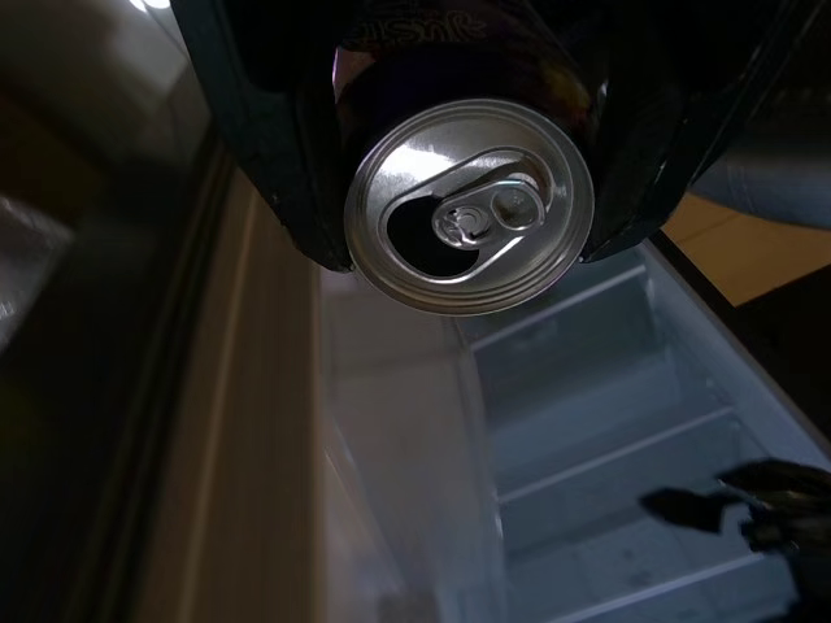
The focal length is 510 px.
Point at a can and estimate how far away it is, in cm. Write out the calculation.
Position in the image: (465, 107)
Endpoints: (348, 159), (580, 153)
Size in the image = sqrt((580 - 348)**2 + (159 - 153)**2) = 232 px
Real size ~ 3.6 cm
Distance from the camera = focal length * real size / size in the image = 510 * 3.6 / 232 = 7.9 cm
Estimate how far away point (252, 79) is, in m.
0.061
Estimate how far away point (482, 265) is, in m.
0.091
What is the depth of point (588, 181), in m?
0.081
